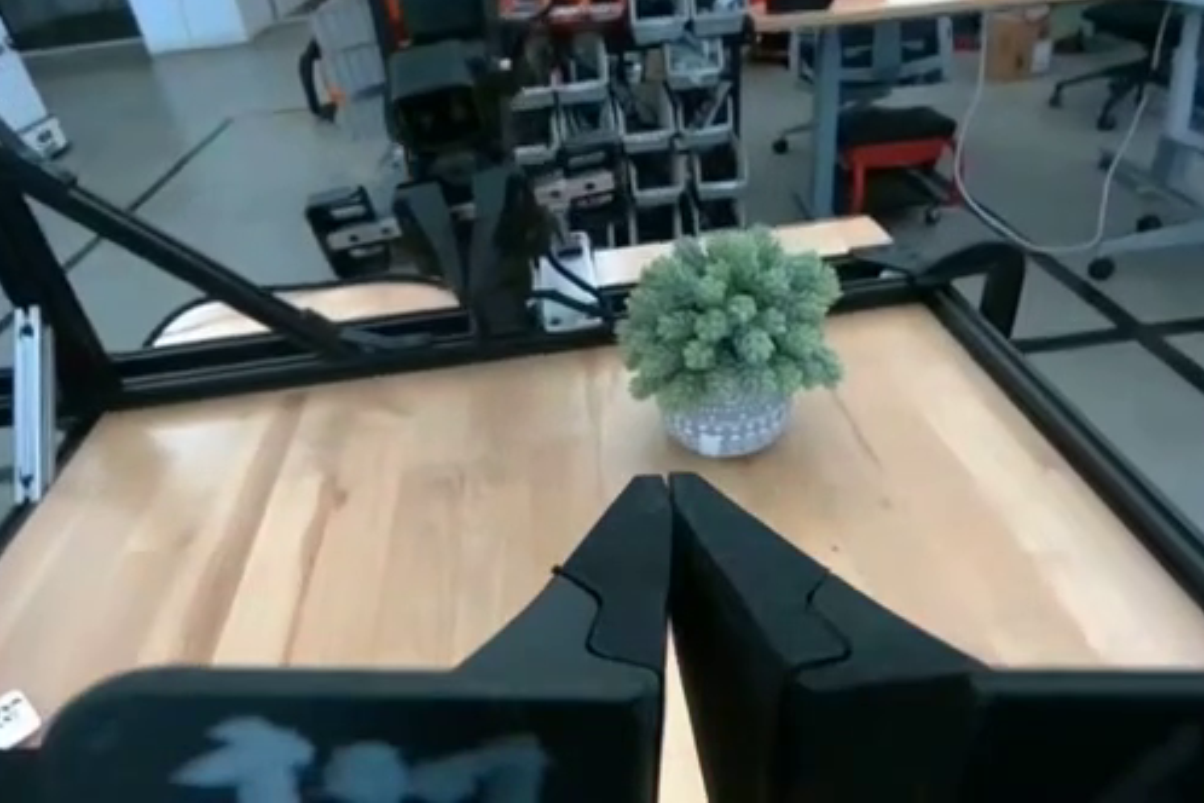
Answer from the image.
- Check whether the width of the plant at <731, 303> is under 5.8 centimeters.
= No.
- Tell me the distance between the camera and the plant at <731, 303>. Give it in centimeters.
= 46.1
